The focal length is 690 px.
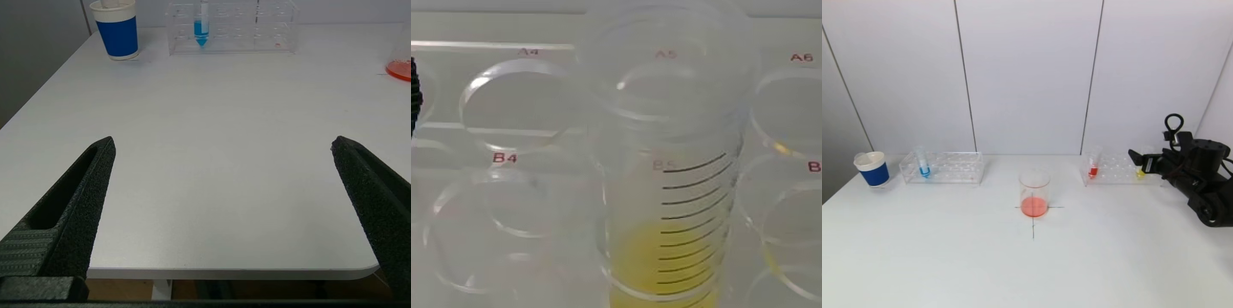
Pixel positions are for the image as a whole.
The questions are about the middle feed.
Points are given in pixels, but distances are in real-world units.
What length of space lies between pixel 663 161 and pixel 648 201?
11mm

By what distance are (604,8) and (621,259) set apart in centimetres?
18.3

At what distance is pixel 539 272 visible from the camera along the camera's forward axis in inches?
8.34

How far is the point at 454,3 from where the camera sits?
0.30 m

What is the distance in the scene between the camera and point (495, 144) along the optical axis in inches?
9.65

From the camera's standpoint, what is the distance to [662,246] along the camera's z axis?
132 mm

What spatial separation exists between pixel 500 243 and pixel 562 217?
0.02 meters

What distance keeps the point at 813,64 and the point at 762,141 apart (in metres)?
0.05

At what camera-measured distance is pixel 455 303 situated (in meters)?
0.21

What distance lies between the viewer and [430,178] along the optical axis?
0.772ft

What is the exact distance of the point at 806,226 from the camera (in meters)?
0.22

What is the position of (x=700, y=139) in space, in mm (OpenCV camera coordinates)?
(14, -3, 111)

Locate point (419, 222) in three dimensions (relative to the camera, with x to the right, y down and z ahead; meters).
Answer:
(-0.064, 0.022, 0.225)

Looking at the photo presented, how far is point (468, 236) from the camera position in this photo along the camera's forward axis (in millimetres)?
220

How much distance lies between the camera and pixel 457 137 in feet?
0.81

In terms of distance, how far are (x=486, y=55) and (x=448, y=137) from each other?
0.05 metres

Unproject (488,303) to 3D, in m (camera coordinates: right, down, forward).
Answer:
(-0.038, 0.044, 0.207)
